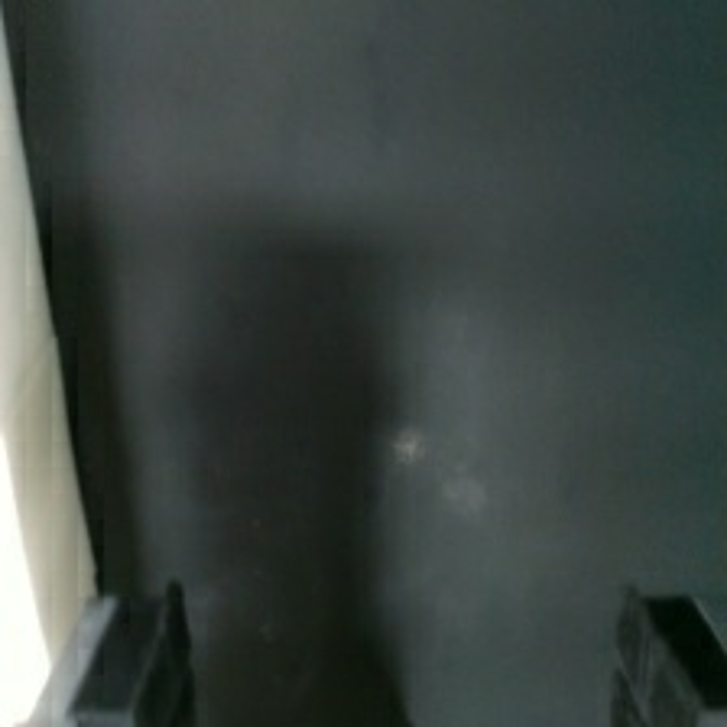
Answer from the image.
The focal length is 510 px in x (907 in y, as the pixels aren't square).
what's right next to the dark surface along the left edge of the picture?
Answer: a pale, cream-coloured strip runs beside the dark surface on the left.
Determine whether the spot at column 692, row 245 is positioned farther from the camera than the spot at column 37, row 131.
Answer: Yep.
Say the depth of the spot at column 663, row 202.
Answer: Roughly 0.153 m.
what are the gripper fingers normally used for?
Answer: they're normally used for grasping and holding things.
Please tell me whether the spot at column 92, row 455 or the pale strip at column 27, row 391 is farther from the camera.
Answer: The spot at column 92, row 455.
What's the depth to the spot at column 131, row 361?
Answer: Roughly 0.153 m.
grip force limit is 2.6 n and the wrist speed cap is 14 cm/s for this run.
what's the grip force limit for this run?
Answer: the grip force limit is 2.6 n.
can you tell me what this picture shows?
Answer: it's a blurry close view of a dark grey surface with a shadow and a couple of faint light smudges, a pale strip on the left, and gripper fingertips in the bottom corners.
